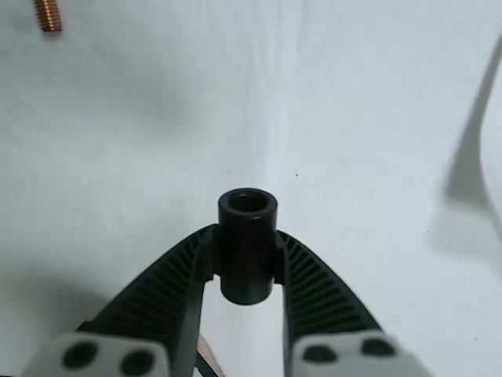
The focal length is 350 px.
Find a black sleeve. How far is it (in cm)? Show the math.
Position in the image: (249, 244)
Edges: (240, 304), (251, 188)
Apparent size = sqrt((251 - 240)^2 + (304 - 188)^2) = 117 px
True size: about 4.5 cm
Depth = focal length * true size / apparent size = 350 * 4.5 / 117 = 13.5 cm
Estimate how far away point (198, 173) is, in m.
0.197
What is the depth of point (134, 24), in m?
0.170
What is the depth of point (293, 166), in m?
0.197
